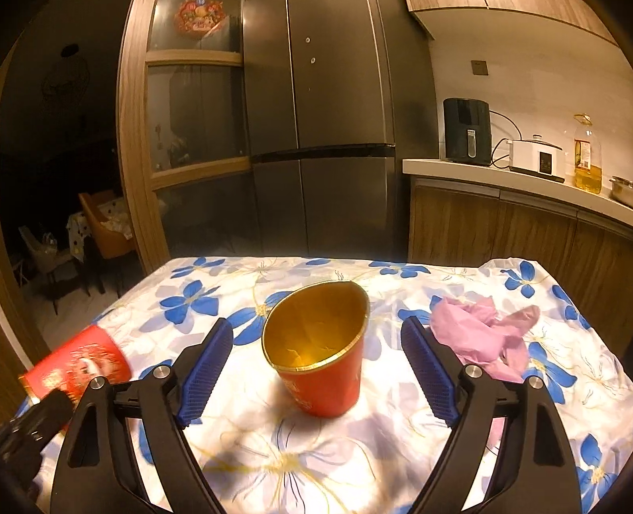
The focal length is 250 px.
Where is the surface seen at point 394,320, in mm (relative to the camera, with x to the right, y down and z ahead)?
(85, 69, 252)

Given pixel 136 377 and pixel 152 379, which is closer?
pixel 152 379

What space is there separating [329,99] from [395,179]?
0.36 meters

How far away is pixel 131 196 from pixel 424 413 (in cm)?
110.5

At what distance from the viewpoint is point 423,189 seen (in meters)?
0.77

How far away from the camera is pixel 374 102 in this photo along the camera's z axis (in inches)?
24.93

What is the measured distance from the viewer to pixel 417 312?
262 millimetres

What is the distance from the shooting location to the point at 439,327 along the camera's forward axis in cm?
19.8

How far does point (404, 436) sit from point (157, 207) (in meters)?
1.10

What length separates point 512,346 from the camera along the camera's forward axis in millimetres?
164

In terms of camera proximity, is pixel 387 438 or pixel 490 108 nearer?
pixel 387 438

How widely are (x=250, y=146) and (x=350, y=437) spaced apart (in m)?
1.22

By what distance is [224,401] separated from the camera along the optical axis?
167 mm

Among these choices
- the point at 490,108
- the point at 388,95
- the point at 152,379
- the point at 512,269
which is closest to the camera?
the point at 152,379

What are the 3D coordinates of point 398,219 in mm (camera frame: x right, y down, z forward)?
(284, -131, 818)

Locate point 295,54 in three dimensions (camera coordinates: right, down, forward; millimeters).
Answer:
(-79, -783, 713)

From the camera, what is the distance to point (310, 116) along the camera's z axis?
0.80 m

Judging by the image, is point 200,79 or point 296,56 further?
point 200,79

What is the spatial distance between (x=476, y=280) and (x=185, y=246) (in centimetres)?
114.1

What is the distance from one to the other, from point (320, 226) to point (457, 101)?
2.744 ft

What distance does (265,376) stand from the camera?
195 mm

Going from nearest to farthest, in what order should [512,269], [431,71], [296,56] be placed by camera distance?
[512,269] < [296,56] < [431,71]

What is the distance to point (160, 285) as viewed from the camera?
354mm
